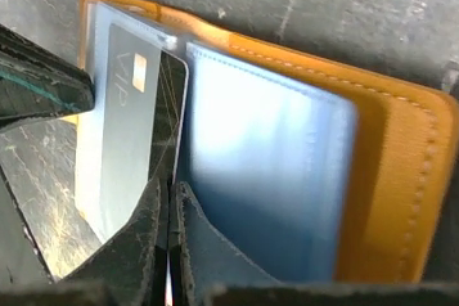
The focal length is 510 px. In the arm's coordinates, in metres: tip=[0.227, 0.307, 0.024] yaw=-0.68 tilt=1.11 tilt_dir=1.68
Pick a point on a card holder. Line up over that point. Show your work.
Card holder: at (410, 124)
Going straight down, the gripper lands at: (206, 182)
Offset right in the picture ~ 0.069 m
Offset up in the picture ~ 0.030 m
Picture right, in the arm's axes = (cos(yaw), sin(yaw)) = (cos(-0.68), sin(-0.68)) = (0.778, -0.629)
Picture up, in the arm's axes = (-sin(yaw), cos(yaw)) = (0.629, 0.778)
Move = offset right * picture right + offset up * picture up = 0.069 * (0.778, -0.629) + 0.030 * (0.629, 0.778) = (0.073, -0.020) m
New position = tip + move = (0.227, 0.307) + (0.073, -0.020) = (0.300, 0.287) m
Length of the move = sqrt(0.073**2 + (-0.020)**2) = 0.076 m
Already lined up (within 0.02 m)? 0.076 >= 0.02, so no
